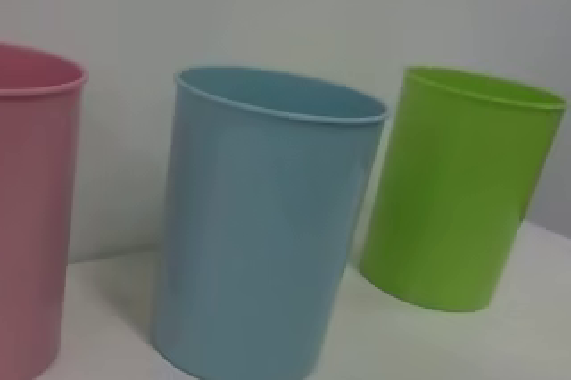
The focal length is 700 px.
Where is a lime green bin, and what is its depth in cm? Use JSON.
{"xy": [457, 173], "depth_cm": 67.6}
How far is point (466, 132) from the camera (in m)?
0.658
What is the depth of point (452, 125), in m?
0.663
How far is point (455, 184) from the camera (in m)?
0.680
